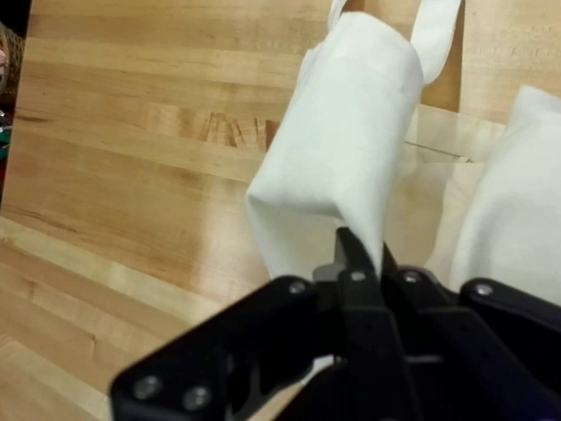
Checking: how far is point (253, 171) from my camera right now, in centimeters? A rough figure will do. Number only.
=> 35
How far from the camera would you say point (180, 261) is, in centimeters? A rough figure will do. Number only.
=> 39
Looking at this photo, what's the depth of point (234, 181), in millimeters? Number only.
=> 360
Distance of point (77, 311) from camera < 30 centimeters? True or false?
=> false
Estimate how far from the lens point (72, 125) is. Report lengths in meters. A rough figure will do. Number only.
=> 0.45
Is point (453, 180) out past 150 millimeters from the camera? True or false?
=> true
